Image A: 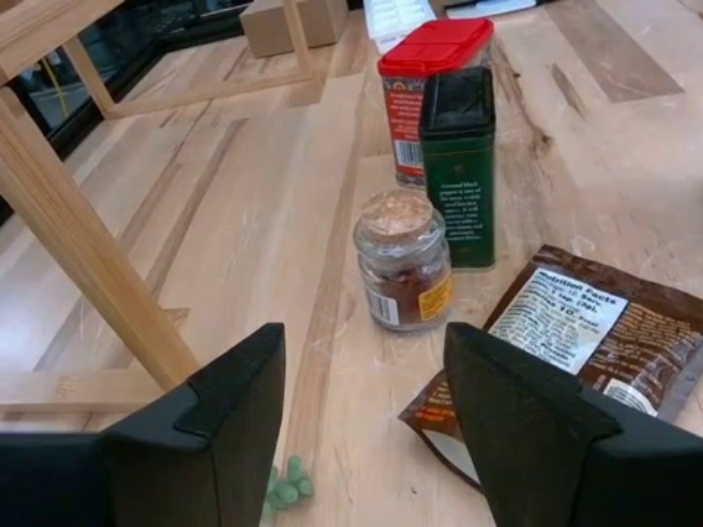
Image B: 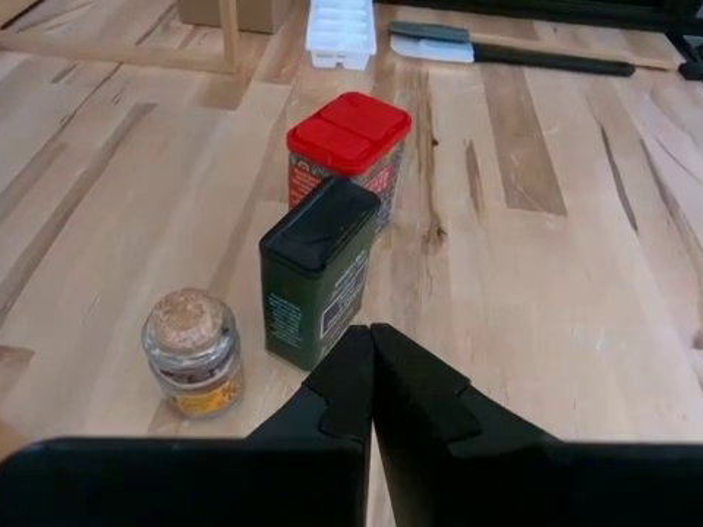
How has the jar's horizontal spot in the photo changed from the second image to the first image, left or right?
Right
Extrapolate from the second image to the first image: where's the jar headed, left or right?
Right
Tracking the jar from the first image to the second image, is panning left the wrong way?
No
